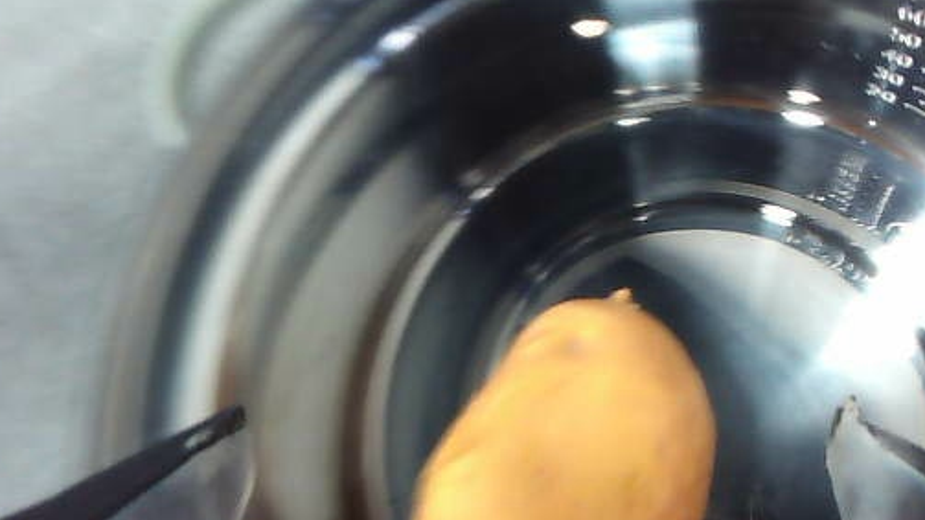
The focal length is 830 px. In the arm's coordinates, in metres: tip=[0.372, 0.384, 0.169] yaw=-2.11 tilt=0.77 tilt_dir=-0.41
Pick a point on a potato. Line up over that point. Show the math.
Potato: pixel (559, 493)
Where the gripper would land: (566, 468)
Gap right in the picture ≈ -0.001 m
Gap up in the picture ≈ -0.005 m
Picture right, in the arm's axes = (cos(yaw), sin(yaw)) = (cos(-2.11), sin(-2.11)) = (-0.513, -0.858)
Picture up, in the arm's axes = (-sin(yaw), cos(yaw)) = (0.858, -0.513)
Move = gap right × picture right + gap up × picture up = -0.001 × (-0.513, -0.858) + (-0.005) × (0.858, -0.513) = (-0.004, 0.003) m
Goal = tip + move = (0.372, 0.384) + (-0.004, 0.003) = (0.368, 0.387) m
Length of the move = √((-0.004)² + 0.003²) = 0.005 m
Lined up to begin with (within 0.02 m)? 0.005 < 0.02, so yes
